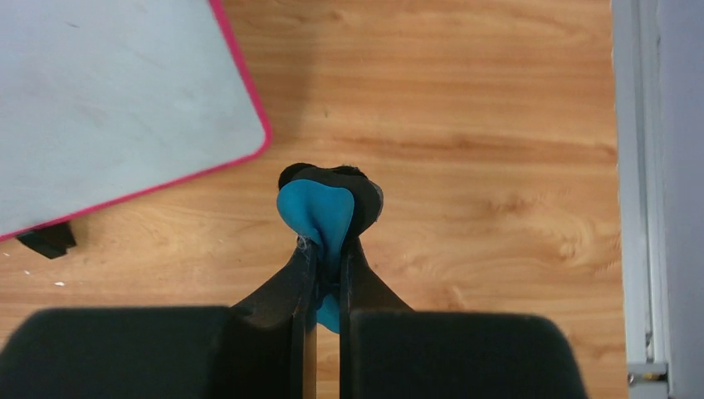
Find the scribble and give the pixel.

Not in view.

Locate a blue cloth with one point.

x=320, y=212

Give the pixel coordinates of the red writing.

No red writing in view.

